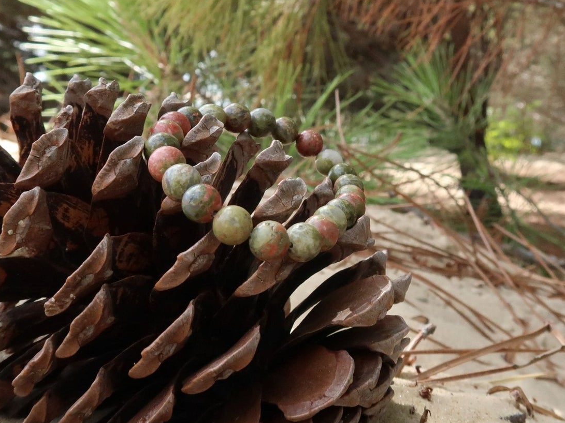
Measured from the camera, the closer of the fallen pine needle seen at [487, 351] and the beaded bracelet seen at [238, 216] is the beaded bracelet.
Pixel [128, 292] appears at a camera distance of 224 millimeters.
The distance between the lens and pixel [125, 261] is 227 millimeters.
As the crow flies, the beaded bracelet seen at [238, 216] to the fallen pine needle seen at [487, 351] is 125 millimeters.
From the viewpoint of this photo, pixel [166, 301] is 230 millimeters away.
